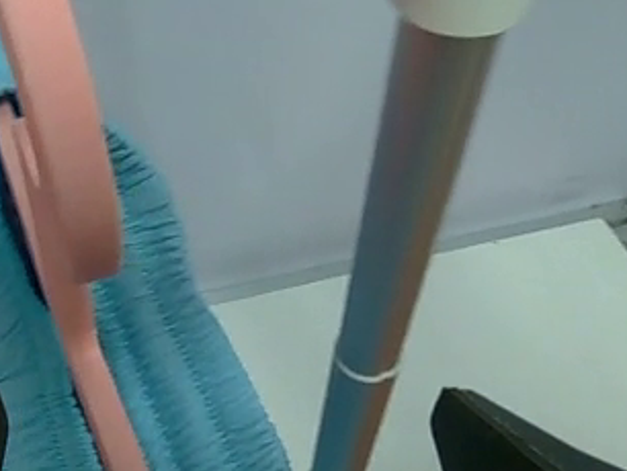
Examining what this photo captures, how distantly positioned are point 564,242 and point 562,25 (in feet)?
0.77

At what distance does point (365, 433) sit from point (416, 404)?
0.39 m

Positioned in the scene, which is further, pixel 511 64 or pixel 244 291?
pixel 244 291

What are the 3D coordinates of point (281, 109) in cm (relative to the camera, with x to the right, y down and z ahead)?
(-2.4, -9.0, 58.7)

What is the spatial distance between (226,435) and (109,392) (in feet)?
0.27

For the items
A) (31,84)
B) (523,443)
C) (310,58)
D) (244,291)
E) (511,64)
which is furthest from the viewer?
(244,291)

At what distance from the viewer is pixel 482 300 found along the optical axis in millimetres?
734

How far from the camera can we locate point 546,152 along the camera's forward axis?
746 mm

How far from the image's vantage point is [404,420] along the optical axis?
64.0 cm

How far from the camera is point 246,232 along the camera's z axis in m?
0.68

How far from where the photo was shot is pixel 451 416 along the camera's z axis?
147 mm

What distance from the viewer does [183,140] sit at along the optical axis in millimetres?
572

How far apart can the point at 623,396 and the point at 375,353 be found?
1.705 ft

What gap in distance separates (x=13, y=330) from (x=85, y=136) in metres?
0.17

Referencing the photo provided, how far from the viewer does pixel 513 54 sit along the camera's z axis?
0.63 meters

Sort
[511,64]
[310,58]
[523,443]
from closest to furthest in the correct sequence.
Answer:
1. [523,443]
2. [310,58]
3. [511,64]

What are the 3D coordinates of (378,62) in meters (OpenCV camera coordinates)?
(0.044, -0.122, 0.589)

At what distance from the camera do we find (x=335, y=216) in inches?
27.71

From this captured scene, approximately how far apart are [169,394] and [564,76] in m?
0.53

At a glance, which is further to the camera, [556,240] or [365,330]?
[556,240]

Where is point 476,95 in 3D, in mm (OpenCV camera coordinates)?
(31, -27, 163)

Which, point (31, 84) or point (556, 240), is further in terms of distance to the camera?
point (556, 240)

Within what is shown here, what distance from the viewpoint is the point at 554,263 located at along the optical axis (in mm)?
771
